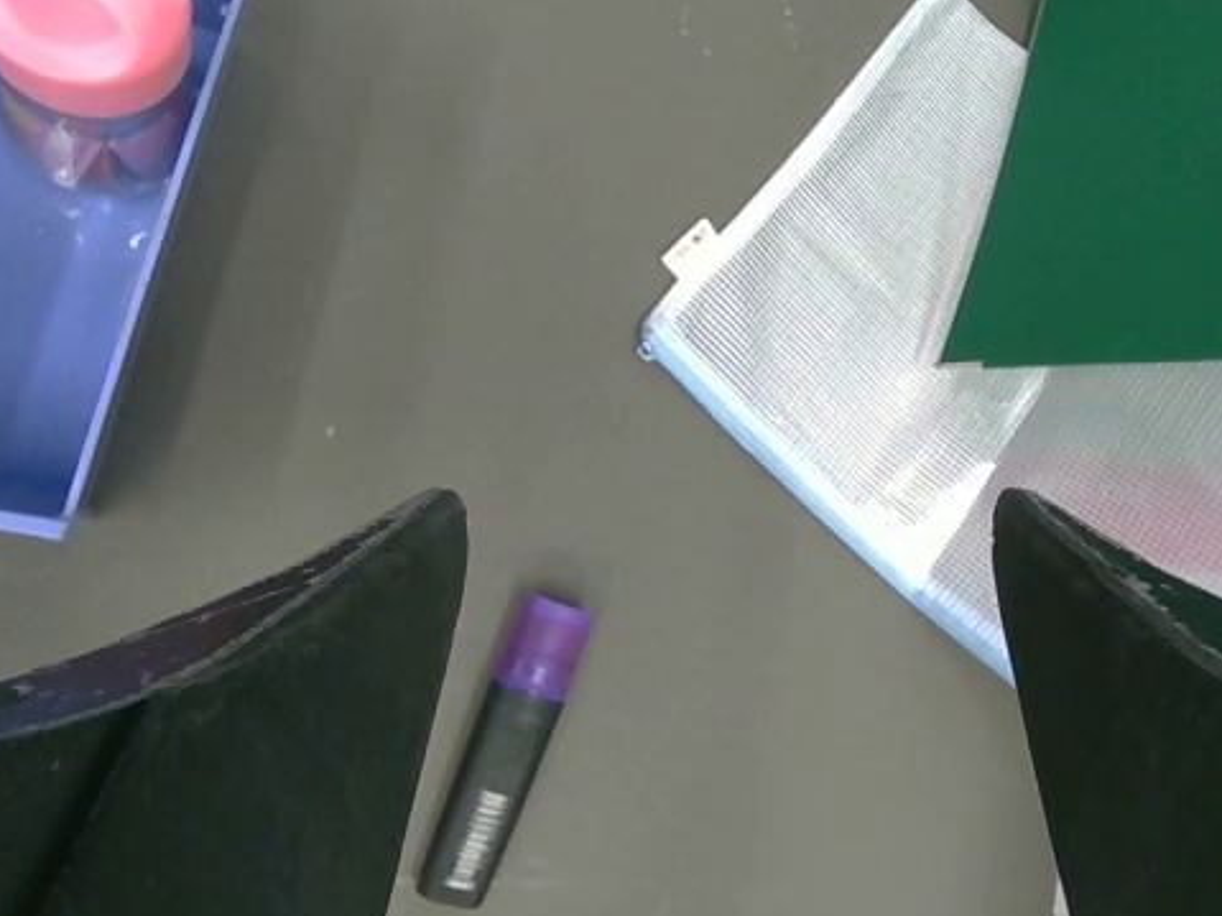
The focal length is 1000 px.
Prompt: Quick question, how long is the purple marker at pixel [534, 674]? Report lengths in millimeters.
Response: close to 104 mm

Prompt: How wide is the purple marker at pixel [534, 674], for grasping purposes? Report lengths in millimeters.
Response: 25 mm, roughly.

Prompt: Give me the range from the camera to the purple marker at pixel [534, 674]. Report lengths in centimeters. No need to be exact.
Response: About 35 cm.

